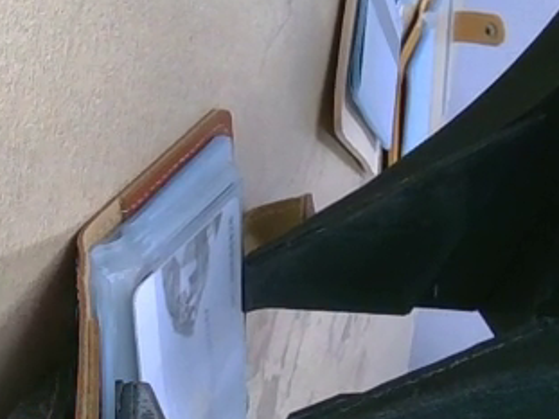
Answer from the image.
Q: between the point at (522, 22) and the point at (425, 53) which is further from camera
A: The point at (522, 22)
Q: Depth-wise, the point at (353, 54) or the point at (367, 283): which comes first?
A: The point at (367, 283)
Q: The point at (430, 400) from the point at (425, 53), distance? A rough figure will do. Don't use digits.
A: Thirty-one centimetres
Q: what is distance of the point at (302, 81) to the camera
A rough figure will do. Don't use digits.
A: Twenty-eight centimetres
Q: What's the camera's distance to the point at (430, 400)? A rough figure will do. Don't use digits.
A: Sixteen centimetres
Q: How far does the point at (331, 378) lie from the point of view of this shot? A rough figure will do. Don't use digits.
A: Thirty-nine centimetres
